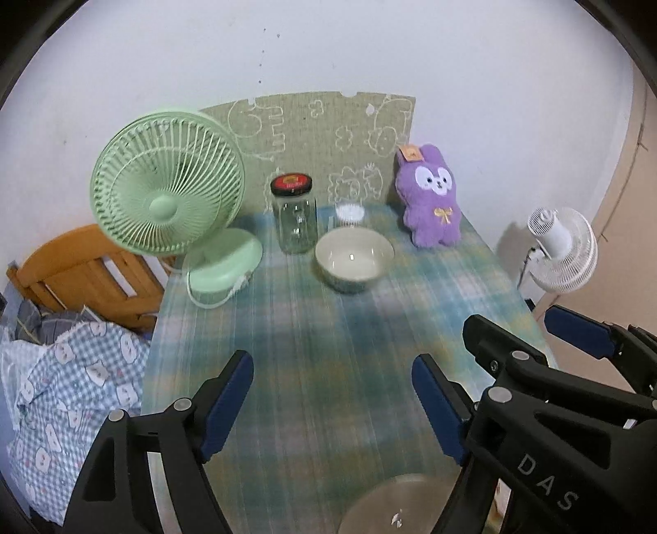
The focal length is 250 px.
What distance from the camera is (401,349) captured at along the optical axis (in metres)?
0.35

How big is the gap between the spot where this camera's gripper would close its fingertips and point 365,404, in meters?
0.21

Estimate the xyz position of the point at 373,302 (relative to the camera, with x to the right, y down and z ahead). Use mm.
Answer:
(68, 27, 406)

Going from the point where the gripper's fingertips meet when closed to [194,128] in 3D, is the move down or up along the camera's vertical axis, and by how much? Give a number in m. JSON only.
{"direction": "up", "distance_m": 0.205}

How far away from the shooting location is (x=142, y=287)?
0.60 meters

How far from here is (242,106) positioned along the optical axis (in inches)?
14.06

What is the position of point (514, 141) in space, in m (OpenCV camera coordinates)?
(0.488, -0.385, 0.454)

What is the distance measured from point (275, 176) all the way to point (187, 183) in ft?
0.91

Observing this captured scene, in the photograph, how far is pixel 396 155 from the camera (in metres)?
0.49

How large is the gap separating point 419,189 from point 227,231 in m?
0.41

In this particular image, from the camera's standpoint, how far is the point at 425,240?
474 mm

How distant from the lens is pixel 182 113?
18.6 centimetres

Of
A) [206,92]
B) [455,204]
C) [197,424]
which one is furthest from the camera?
[455,204]

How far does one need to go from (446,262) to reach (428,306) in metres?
0.12

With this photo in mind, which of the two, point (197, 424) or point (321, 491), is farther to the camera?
point (321, 491)

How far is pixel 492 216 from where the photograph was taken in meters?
0.65

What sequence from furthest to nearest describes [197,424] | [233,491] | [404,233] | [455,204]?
1. [404,233]
2. [455,204]
3. [233,491]
4. [197,424]

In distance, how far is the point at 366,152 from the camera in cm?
47.4

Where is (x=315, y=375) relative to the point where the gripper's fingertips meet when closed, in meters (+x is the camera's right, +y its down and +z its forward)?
(-0.021, 0.086, 0.196)

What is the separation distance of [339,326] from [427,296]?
0.535 ft

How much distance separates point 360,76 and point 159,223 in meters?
0.42

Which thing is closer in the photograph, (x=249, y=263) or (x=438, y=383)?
(x=438, y=383)

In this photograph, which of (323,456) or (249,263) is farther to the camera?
(249,263)

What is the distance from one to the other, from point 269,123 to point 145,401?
0.53 meters

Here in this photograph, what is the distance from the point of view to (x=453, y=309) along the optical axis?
0.39 metres

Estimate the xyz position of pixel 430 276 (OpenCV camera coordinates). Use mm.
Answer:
(185, -18, 442)

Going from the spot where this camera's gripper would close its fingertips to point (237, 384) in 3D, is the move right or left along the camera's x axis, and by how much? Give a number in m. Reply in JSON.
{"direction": "left", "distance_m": 0.038}
